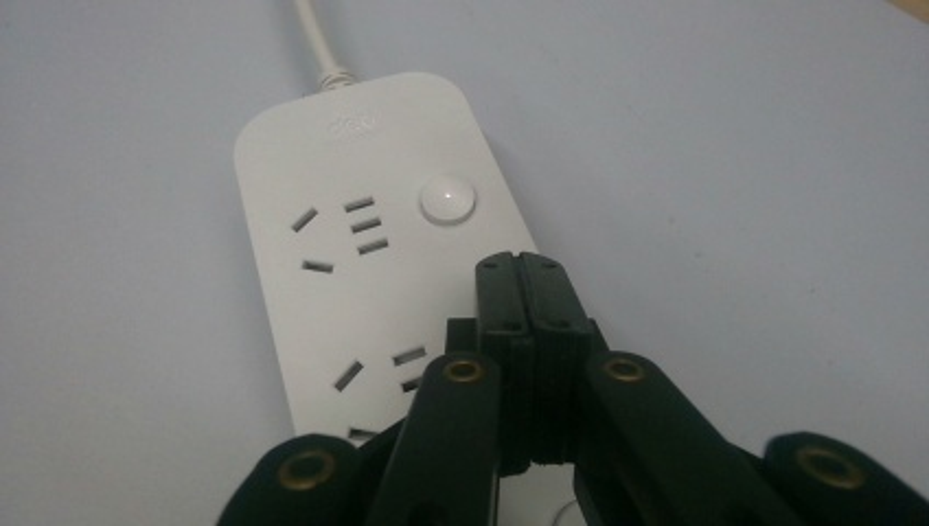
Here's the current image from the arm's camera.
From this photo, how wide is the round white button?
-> 14 millimetres
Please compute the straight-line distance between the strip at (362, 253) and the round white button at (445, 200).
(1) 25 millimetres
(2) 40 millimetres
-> 1
